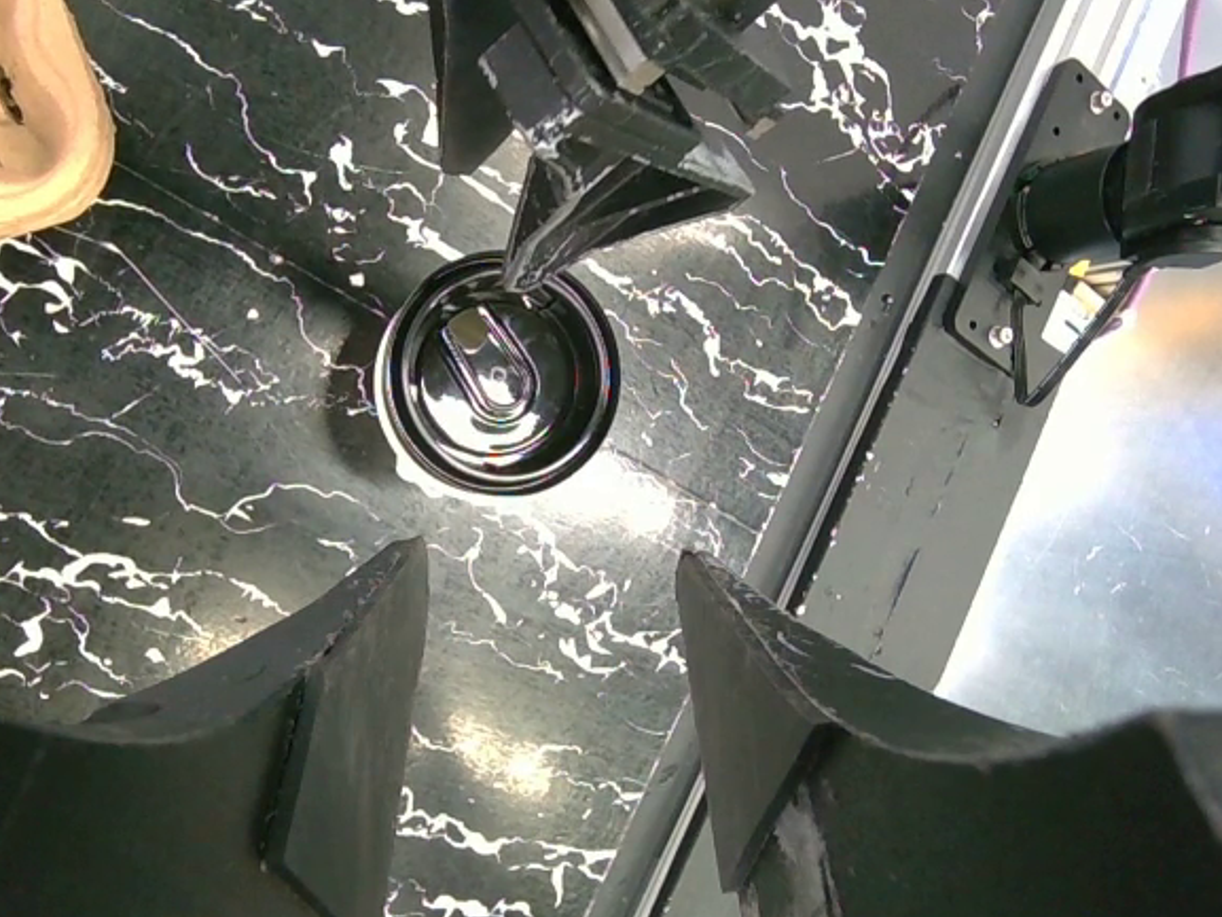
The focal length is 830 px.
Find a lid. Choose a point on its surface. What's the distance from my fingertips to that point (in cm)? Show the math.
Where the fingertips would meet: at (557, 568), depth ≈ 14.9 cm
Lid: at (496, 380), depth ≈ 31.2 cm
Ahead = object depth − fingertip depth = 31.2 − 14.9 = 16.3 cm
Right of the fingertips ≈ -2.5 cm
Down from the fingertips ≈ -5.0 cm
Distance = √(ahead² + right² + down²) = √(16.3² + (-2.5)² + (-5.0)²) = 17.2 cm
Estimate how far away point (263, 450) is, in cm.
37.0
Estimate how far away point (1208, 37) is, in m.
0.576
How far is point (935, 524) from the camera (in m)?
0.508
